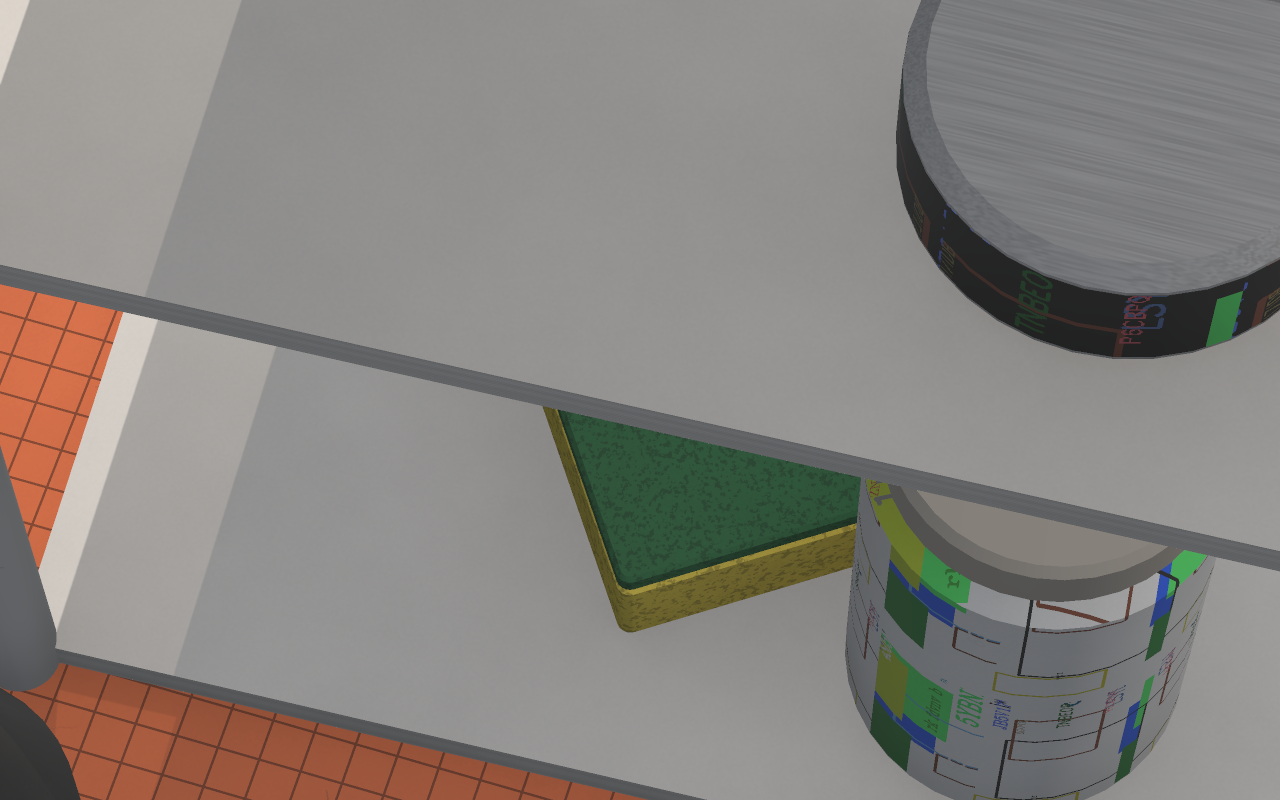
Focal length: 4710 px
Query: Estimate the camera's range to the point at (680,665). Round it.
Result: 1.05m.
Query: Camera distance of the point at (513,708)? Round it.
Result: 1.05m.
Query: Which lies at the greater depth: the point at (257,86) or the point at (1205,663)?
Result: The point at (1205,663).
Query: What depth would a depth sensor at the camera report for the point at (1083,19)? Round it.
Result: 0.85m.
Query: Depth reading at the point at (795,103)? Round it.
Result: 0.89m.
